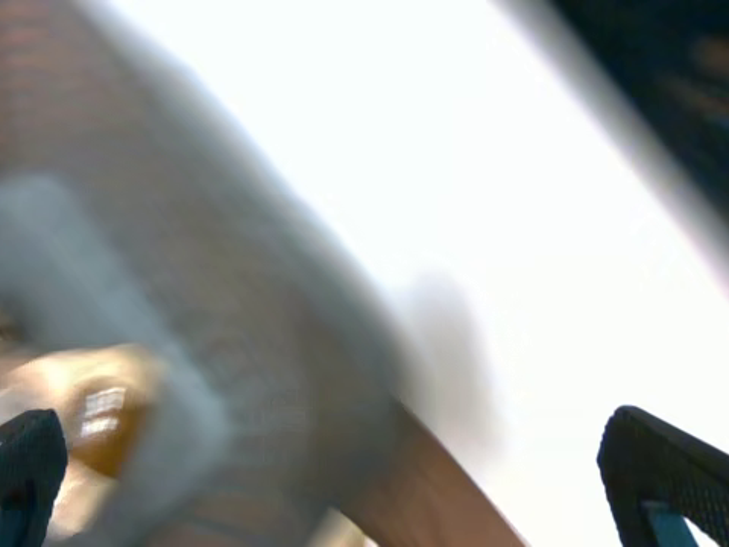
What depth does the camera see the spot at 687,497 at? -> About 7.5 cm.
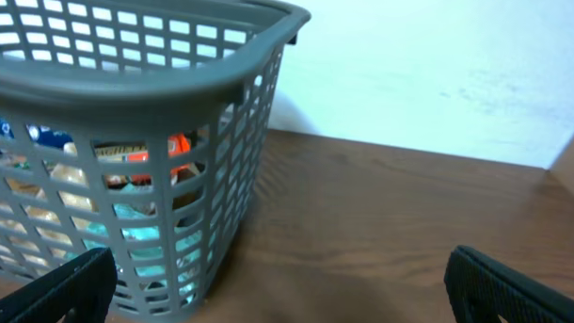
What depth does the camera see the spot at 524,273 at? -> About 42.2 cm.
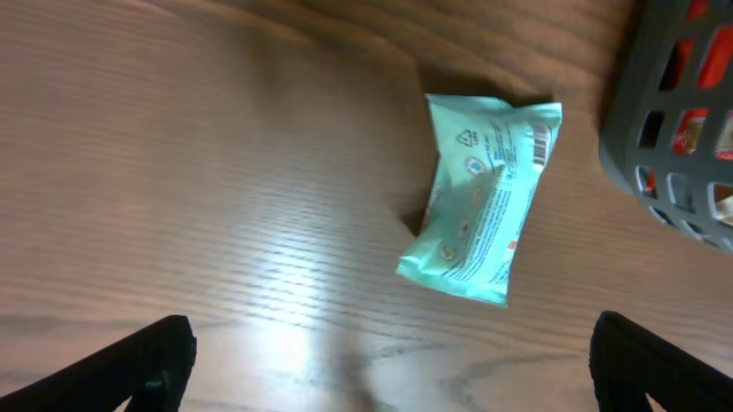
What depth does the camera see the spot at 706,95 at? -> About 16.1 cm.
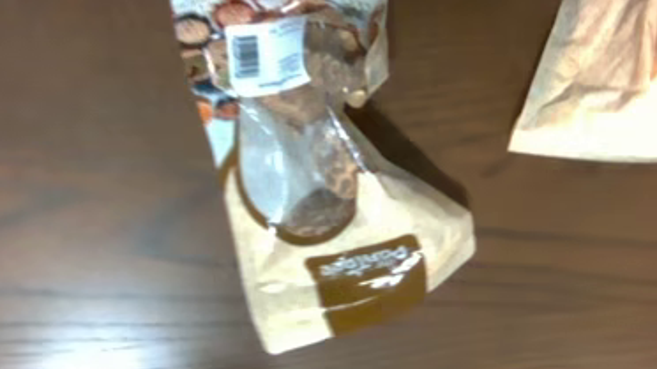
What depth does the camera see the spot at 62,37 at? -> About 33.6 cm.
